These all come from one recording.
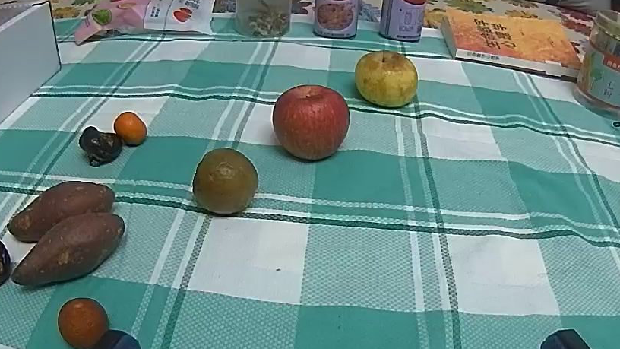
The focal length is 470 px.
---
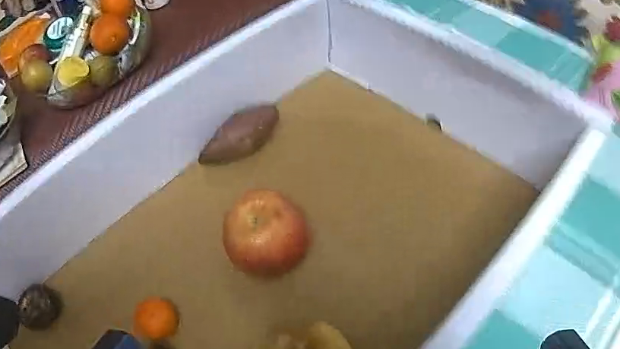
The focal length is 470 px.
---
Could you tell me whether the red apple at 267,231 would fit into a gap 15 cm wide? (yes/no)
Yes.
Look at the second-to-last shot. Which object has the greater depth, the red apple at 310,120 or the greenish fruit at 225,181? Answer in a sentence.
It would be the red apple.
